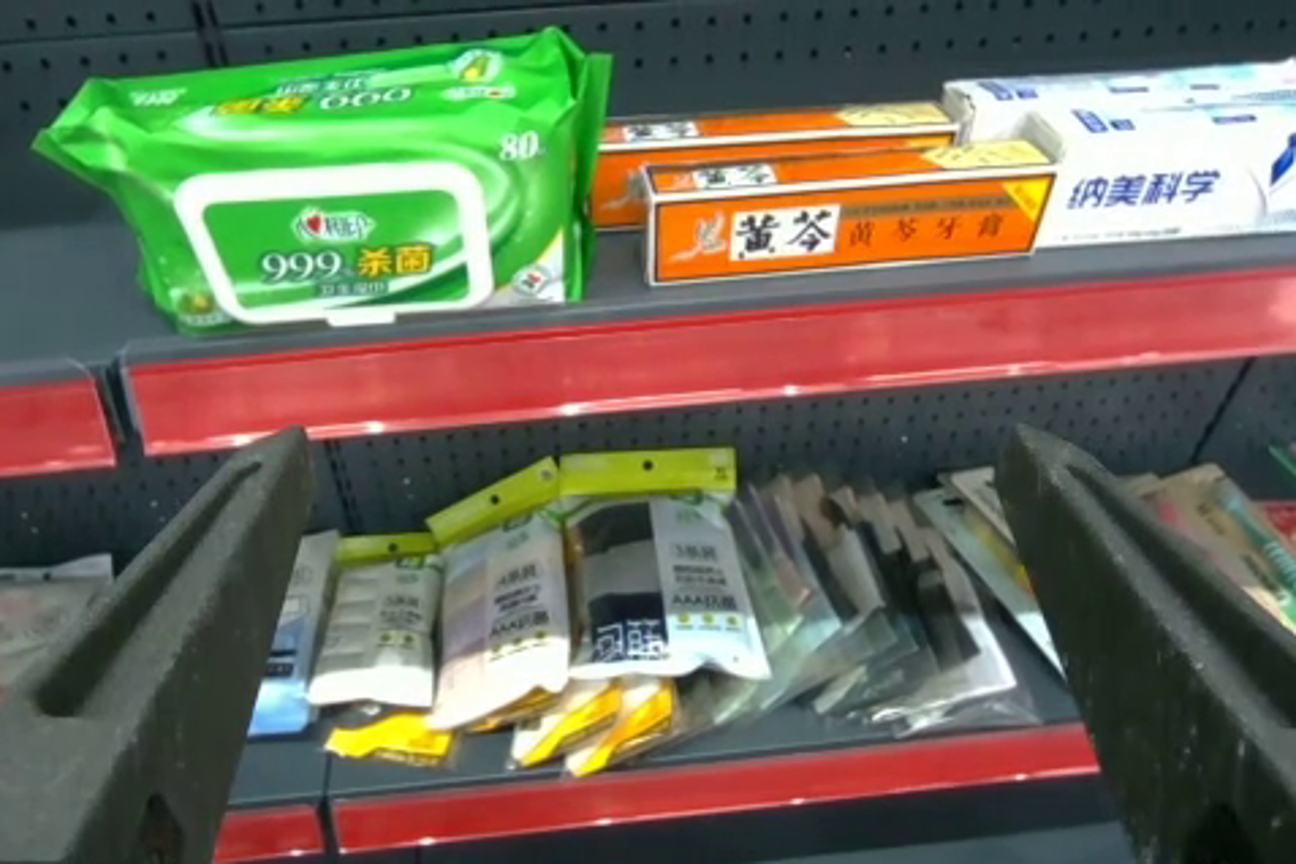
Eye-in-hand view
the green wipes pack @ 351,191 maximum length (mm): 186
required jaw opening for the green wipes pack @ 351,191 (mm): 105
